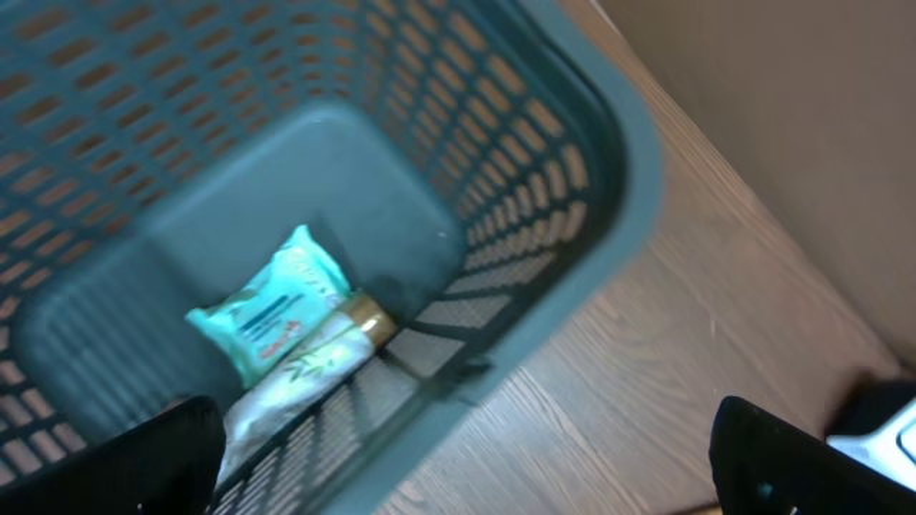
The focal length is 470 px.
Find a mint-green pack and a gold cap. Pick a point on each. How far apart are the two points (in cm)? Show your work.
Mint-green pack: pixel (272, 314), depth ≈ 39.8 cm
Gold cap: pixel (361, 308), depth ≈ 40.4 cm
Gap in the image plane ≈ 7.5 cm
Depth gap = 40.4 − 39.8 = 0.6 cm
Straight-line distance = √(gap in the image plane² + depth gap²) = √(7.5² + 0.6²) = 7.5 cm
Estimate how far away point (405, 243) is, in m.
0.461
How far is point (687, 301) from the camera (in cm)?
54.4
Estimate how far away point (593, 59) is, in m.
0.240
